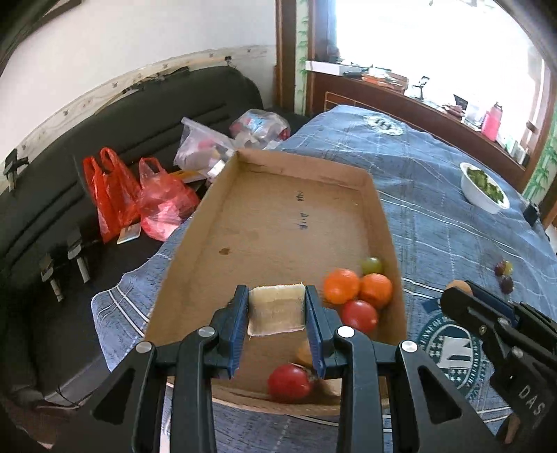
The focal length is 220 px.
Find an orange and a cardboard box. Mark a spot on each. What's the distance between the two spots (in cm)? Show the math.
Orange: at (341, 285), depth ≈ 17.5 cm
Cardboard box: at (277, 217), depth ≈ 25.7 cm
Offset across the image ≈ 8.4 cm
Depth offset = 25.7 - 17.5 = 8.2 cm
Straight-line distance = sqrt(offset across the image^2 + depth offset^2) = sqrt(8.4^2 + 8.2^2) = 11.7 cm
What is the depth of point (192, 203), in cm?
65.9
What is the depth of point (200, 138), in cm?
71.4
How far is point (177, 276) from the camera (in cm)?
17.3
